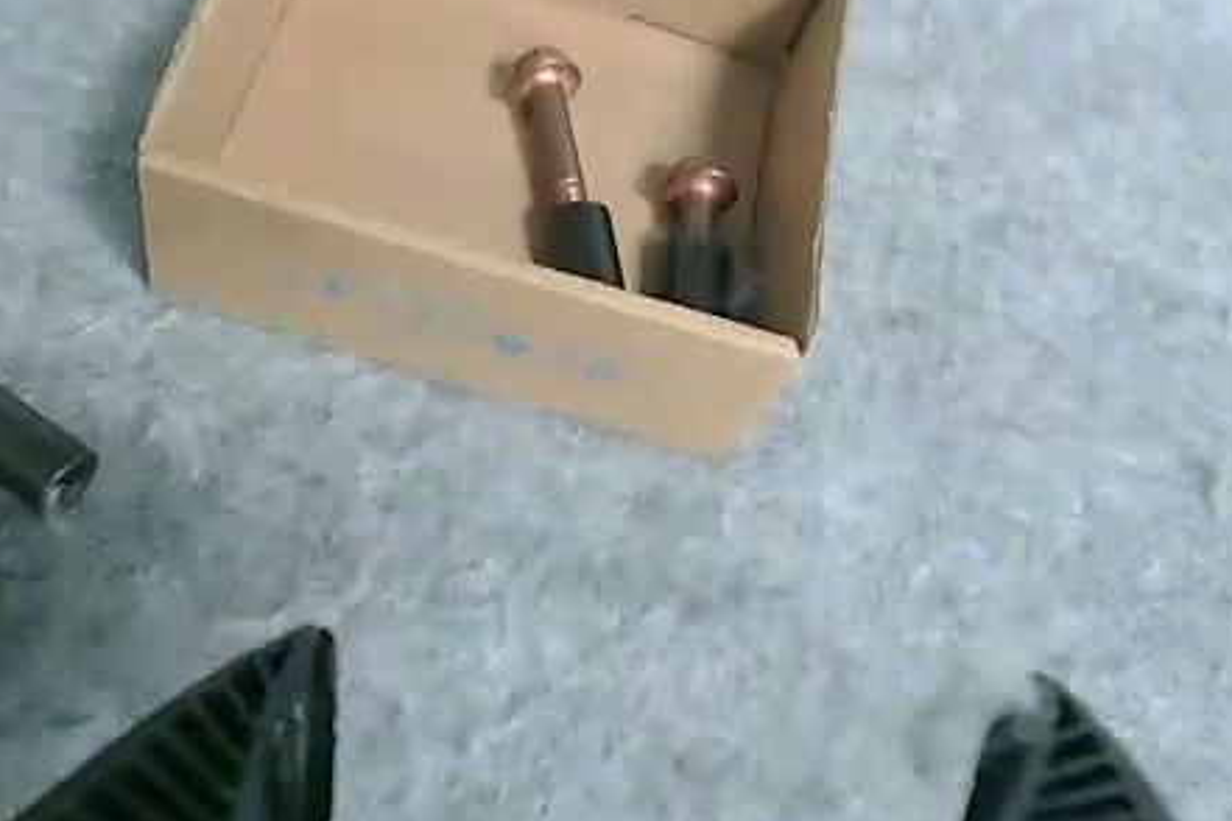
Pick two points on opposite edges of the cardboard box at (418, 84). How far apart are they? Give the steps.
Real size ≈ 15.8 cm
Edges: (192, 16), (826, 208)
Apparent size = √((826 - 192)² + (208 - 16)²) = 662 px
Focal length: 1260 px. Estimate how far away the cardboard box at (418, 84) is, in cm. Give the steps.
Depth = focal length × real size / apparent size = 1260 × 15.8 / 662 = 30.1 cm
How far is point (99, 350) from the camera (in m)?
0.31
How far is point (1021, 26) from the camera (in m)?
0.42
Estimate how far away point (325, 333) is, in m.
0.31
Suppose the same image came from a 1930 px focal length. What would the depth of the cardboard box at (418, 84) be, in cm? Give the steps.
Depth = focal length × real size / apparent size = 1930 × 15.8 / 662 = 46.1 cm
